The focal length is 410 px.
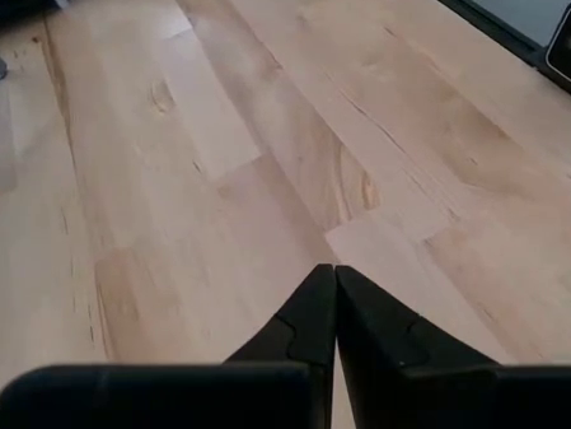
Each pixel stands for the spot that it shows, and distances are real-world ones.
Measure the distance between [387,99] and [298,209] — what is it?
0.367 ft

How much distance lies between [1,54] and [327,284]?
0.510 meters

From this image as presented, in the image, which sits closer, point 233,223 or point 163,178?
point 233,223

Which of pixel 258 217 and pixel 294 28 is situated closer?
pixel 258 217

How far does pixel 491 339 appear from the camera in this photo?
0.662ft

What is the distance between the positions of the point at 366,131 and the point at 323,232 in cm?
8.6

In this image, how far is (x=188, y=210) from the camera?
283 millimetres

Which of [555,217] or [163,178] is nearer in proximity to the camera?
[555,217]

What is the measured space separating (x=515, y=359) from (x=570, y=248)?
0.071 metres

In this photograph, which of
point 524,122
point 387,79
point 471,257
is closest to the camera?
point 471,257

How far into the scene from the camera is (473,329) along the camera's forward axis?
206mm

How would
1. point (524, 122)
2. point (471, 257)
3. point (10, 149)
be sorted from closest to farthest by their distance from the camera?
point (471, 257), point (524, 122), point (10, 149)

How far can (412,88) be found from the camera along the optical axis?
30.4 cm

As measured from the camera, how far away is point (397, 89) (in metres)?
0.307

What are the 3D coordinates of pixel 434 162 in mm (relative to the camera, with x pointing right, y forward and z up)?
(97, 265, 34)

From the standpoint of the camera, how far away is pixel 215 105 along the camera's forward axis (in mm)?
336

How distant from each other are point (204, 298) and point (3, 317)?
5.32 inches

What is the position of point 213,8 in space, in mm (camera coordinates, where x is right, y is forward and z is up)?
(-73, 416, 208)

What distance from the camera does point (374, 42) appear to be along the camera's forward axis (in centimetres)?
34.1

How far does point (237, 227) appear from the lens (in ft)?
0.880

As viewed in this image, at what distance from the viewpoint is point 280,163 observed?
0.951 ft

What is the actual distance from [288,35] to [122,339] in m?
0.283

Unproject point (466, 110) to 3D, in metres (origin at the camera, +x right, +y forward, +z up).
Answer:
(0.126, 0.283, 0.073)
